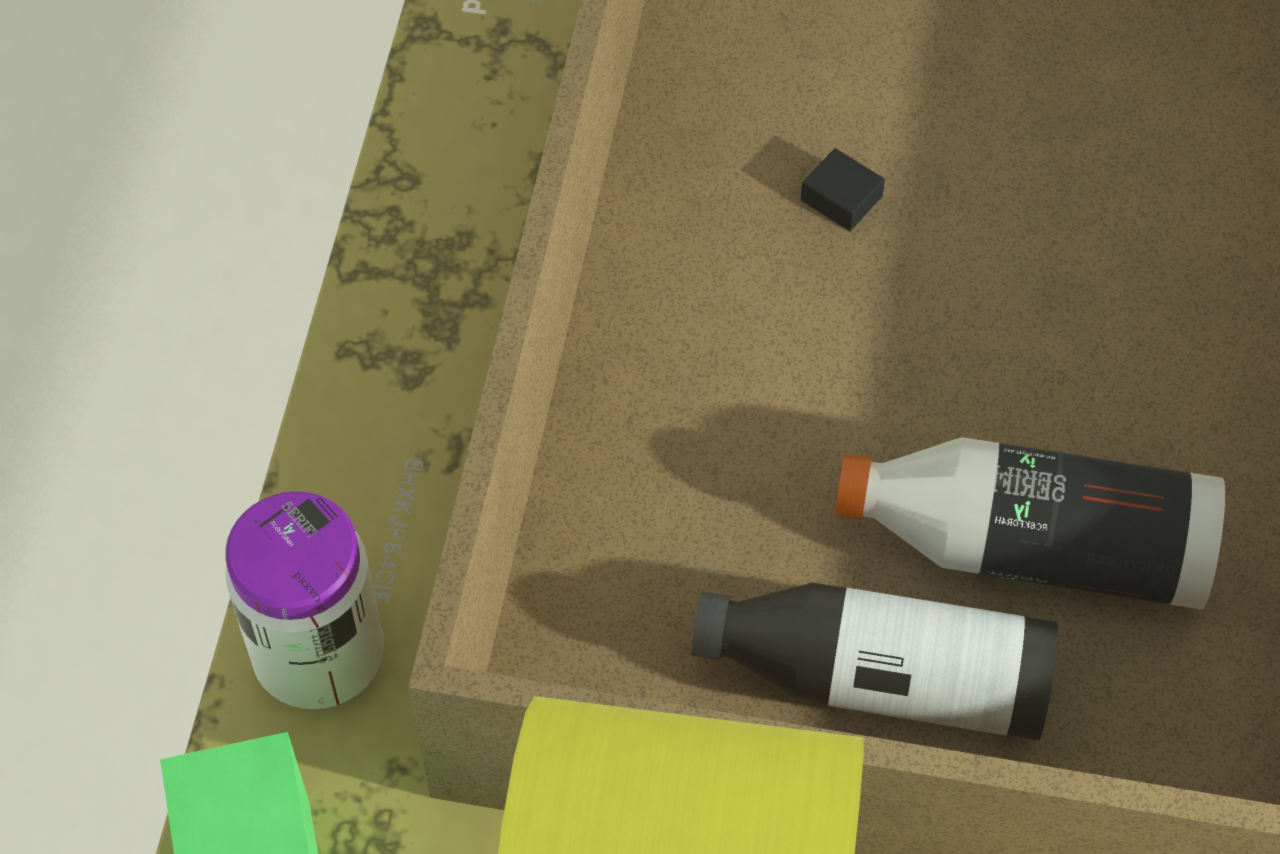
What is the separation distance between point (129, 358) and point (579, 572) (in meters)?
0.940

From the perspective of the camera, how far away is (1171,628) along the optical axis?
1.192 m

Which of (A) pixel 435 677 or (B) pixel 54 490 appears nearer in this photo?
(A) pixel 435 677

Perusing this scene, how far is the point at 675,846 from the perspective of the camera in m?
0.696

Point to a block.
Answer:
(842, 189)

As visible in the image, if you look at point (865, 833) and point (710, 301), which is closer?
point (865, 833)

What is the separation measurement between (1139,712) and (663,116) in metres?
0.406

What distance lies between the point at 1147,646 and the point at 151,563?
989 millimetres

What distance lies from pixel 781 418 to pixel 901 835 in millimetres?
244

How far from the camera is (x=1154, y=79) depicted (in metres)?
1.356

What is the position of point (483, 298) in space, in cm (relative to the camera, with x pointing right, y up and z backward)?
(-7.9, 6.5, -129.1)

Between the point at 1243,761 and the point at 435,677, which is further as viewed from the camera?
the point at 1243,761

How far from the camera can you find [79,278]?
2.097 meters

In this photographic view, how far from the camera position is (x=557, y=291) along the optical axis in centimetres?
122.0

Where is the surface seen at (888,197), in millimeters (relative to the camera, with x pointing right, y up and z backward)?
(129, 119, -1318)

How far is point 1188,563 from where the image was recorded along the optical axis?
115.2cm

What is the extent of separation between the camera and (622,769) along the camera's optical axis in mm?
708

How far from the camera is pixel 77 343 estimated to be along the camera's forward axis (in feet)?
6.774
